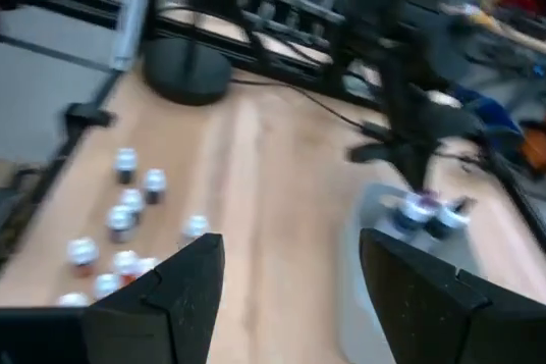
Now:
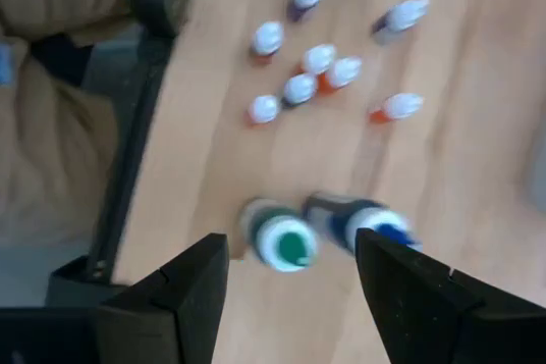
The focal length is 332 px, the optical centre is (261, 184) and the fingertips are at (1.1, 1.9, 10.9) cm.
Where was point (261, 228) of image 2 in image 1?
out of view
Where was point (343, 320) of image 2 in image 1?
out of view
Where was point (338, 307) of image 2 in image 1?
out of view
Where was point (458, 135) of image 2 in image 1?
[269, 311]
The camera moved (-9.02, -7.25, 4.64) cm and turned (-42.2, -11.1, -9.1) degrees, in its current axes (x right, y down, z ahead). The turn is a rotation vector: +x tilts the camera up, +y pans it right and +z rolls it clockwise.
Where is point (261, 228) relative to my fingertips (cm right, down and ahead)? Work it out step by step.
Match in image 1: out of view, so can't triangulate
Estimated depth ≈ 17.2 cm
Right of the camera = (x − centre x) × depth / focal length = (261 − 261) × 17.2 / 332 = 0.0 cm
Down from the camera = (y − centre y) × depth / focal length = (228 − 184) × 17.2 / 332 = 2.3 cm
Offset = (right, down, depth) − fingertips = (0.0, 2.3, 17.2) − (1.1, 1.9, 10.9) = (-1.1, 0.4, 6.3) cm
Between the fingers? no
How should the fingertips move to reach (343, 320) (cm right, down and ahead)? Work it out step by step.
Match in image 1: out of view, so can't triangulate
Estimated depth ≈ 26.8 cm
Right of the camera = (x − centre x) × depth / focal length = (343 − 261) × 26.8 / 332 = 6.6 cm
Down from the camera = (y − centre y) × depth / focal length = (320 − 184) × 26.8 / 332 = 11.0 cm
Offset = (right, down, depth) − fingertips = (6.6, 11.0, 26.8) − (1.1, 1.9, 10.9) = (5.5, 9.1, 15.9) cm
Between the fingers? no
